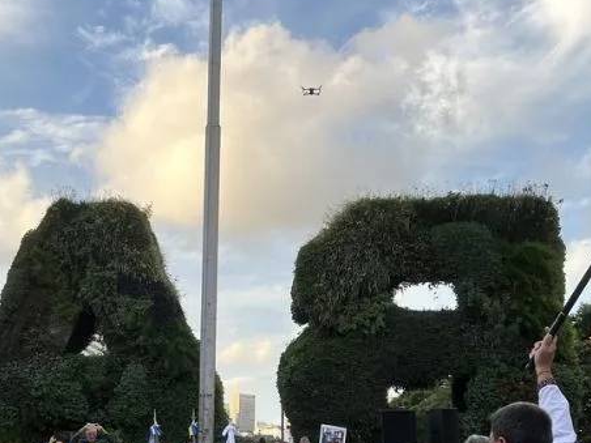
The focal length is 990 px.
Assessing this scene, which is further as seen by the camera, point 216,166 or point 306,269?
point 306,269

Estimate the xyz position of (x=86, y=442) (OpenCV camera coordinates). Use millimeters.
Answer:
(-4870, 5161, 22842)

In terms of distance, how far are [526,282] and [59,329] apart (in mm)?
13144

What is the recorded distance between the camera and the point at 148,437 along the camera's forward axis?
2661cm

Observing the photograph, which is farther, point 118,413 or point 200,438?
point 118,413

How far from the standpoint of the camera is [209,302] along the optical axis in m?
16.9

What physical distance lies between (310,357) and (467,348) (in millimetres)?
4067

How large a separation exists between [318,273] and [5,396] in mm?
9533

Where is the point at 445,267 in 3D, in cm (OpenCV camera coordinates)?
(394, 121, 2680)

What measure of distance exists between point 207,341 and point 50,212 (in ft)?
45.4

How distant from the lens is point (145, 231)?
28698mm

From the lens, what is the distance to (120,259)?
92.2 ft

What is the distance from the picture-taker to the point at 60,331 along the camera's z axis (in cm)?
2849

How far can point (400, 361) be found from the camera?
26168 millimetres

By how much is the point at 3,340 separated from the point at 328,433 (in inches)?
664

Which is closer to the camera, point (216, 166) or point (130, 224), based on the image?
point (216, 166)

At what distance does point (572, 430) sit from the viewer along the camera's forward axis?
4.95m

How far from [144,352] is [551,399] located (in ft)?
77.1

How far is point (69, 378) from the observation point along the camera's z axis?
89.9 feet

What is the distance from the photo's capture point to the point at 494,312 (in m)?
26.0

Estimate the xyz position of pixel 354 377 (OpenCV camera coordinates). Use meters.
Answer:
(1.51, 4.02, 25.86)
